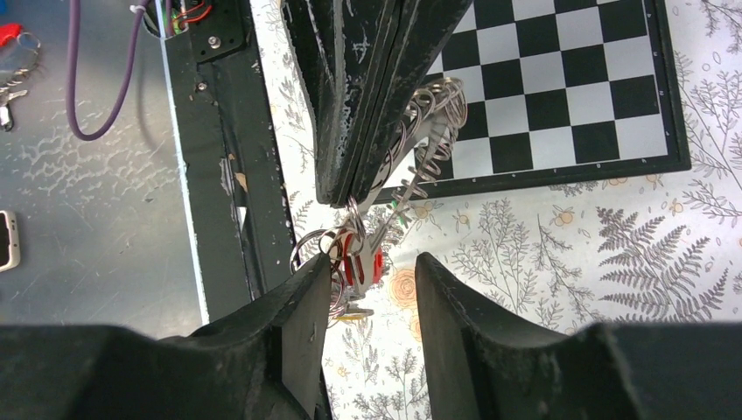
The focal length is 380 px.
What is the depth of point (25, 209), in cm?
51.3
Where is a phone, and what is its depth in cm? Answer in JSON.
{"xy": [9, 225], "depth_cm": 50.4}
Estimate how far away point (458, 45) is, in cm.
36.5
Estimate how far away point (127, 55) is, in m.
0.49
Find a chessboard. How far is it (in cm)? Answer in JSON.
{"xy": [563, 65], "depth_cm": 34.1}
